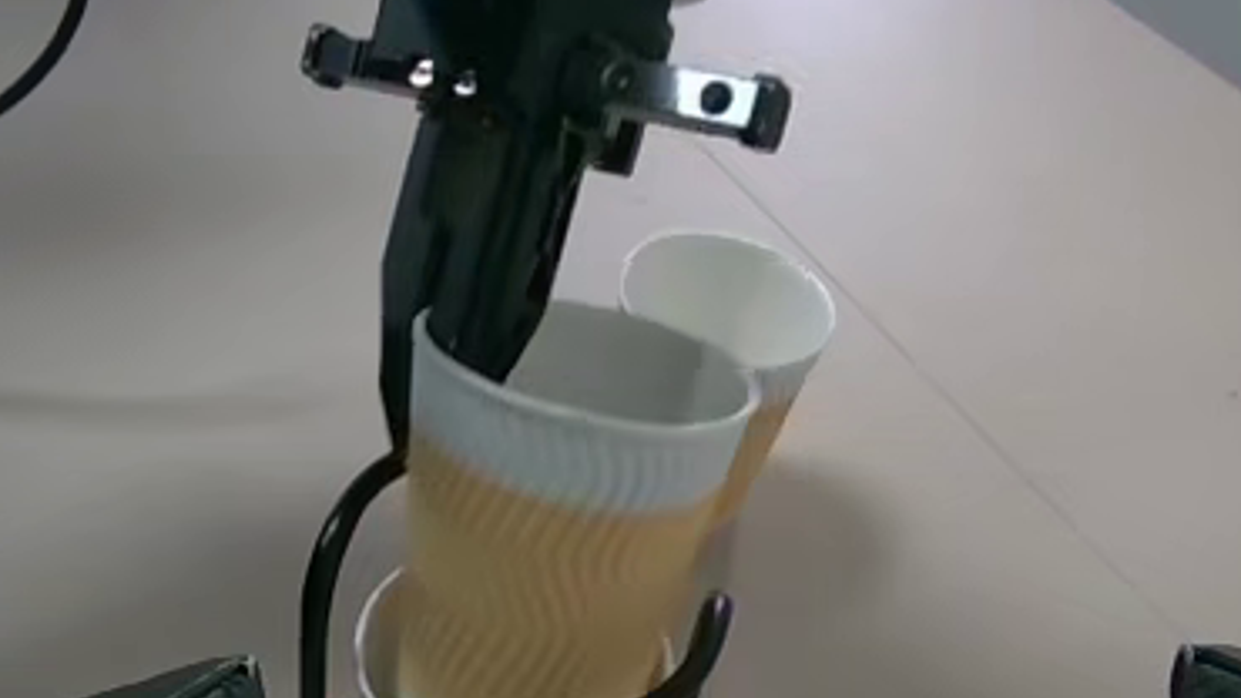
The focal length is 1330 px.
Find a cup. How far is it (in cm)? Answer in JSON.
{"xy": [561, 481], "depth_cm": 23.8}
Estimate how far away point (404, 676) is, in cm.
30.0
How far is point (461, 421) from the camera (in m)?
0.241
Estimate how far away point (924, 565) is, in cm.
48.0
